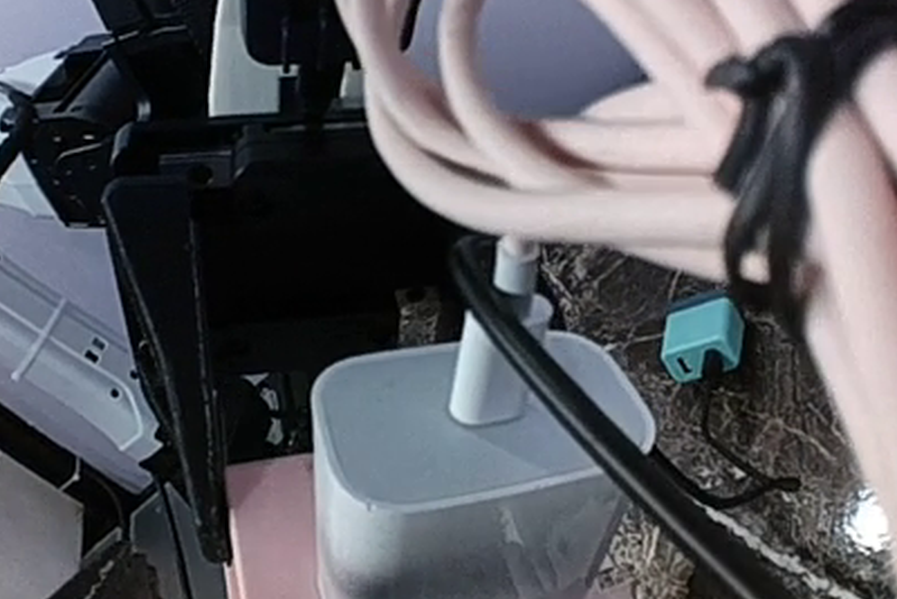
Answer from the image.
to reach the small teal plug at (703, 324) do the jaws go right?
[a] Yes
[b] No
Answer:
a
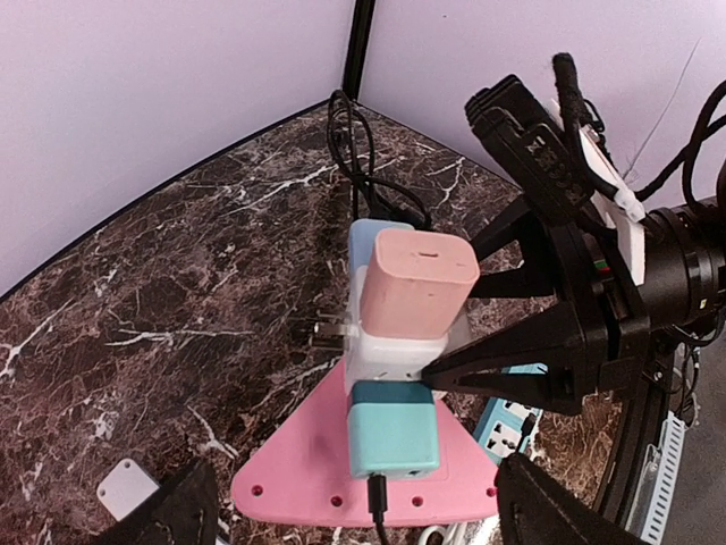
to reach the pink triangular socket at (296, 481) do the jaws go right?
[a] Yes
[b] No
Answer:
b
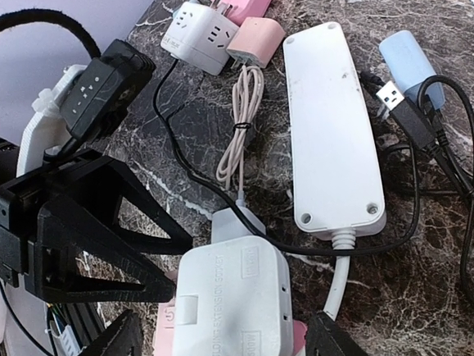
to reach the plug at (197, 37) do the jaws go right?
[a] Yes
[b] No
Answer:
b
